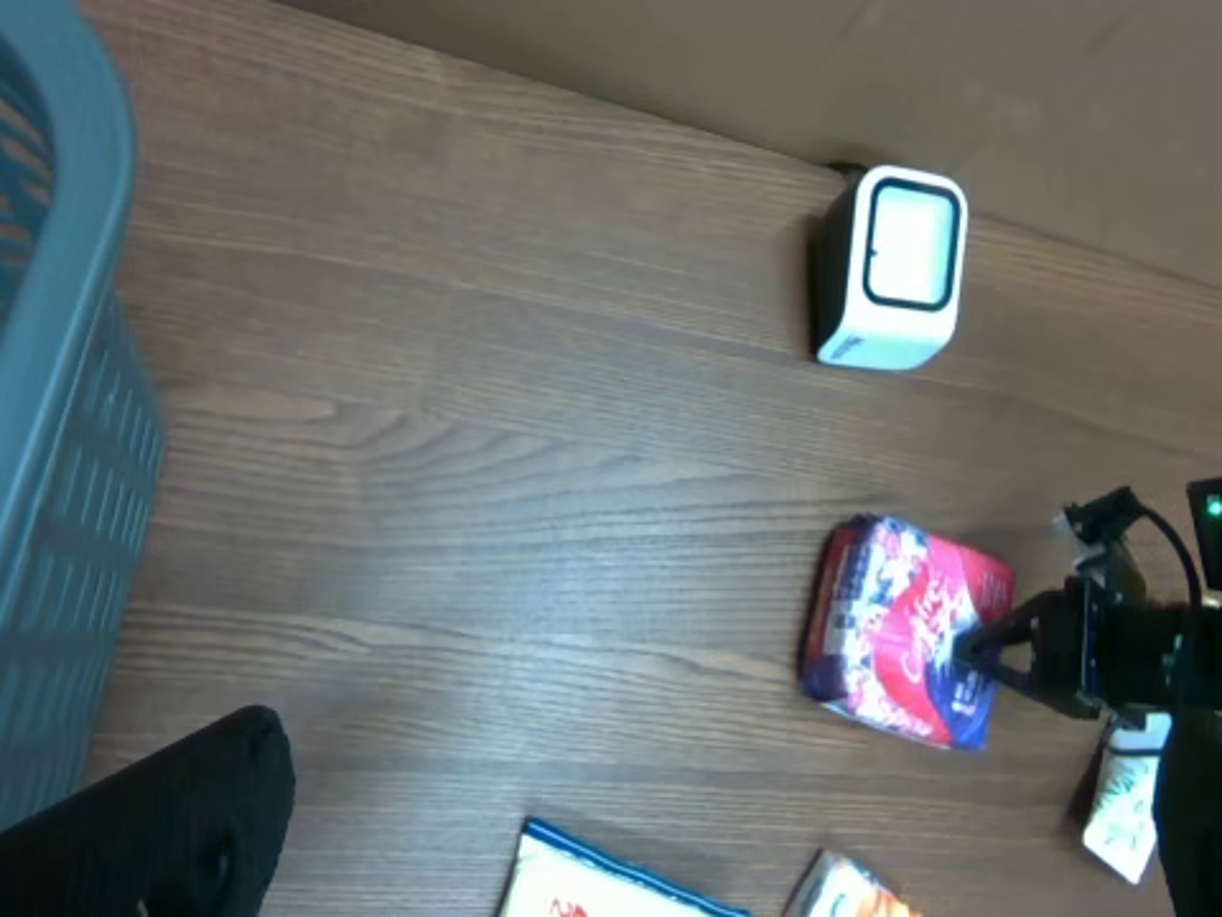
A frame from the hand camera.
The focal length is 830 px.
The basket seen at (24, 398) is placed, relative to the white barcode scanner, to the left in this shot.
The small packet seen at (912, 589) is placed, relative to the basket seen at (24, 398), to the right in this shot.
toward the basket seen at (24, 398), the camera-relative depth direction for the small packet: closer
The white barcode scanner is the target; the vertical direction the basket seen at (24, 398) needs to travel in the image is up.
